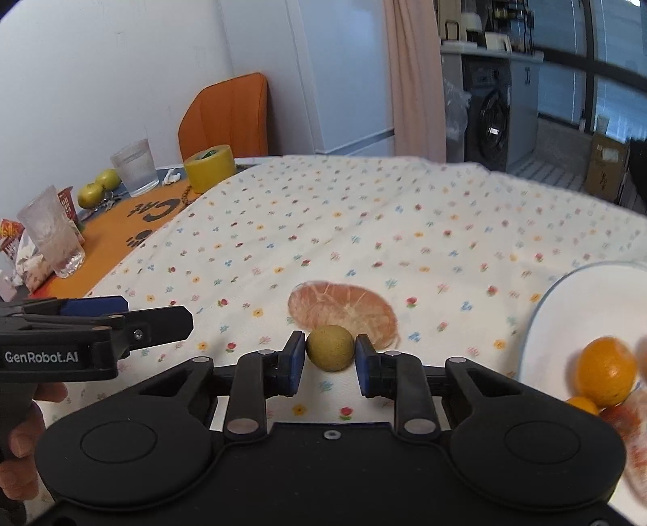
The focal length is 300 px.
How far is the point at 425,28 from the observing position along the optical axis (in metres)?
0.797

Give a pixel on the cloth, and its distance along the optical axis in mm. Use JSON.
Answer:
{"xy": [364, 226], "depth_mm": 262}

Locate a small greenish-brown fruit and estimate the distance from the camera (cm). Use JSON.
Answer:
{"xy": [330, 347], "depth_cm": 13.8}

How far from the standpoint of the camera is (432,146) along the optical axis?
107.7 centimetres

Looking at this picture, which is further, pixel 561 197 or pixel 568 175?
pixel 568 175

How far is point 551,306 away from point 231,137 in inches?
42.81

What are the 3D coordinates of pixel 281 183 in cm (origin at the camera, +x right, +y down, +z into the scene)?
(-6.7, -11.0, 38.1)

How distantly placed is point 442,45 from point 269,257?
139.1 centimetres

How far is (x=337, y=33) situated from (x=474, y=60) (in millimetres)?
847

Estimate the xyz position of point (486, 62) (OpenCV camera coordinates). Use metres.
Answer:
(0.799, -1.069, 1.150)

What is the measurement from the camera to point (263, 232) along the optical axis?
0.297m

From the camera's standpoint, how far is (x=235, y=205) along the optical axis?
0.351 m

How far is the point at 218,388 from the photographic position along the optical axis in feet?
0.289

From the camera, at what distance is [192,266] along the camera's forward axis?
0.883 feet

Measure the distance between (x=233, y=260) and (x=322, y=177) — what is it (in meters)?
0.177

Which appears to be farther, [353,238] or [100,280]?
[100,280]

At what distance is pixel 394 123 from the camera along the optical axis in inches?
39.65

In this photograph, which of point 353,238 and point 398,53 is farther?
point 398,53

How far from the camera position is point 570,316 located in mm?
132

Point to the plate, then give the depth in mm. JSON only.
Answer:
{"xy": [566, 291], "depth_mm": 135}
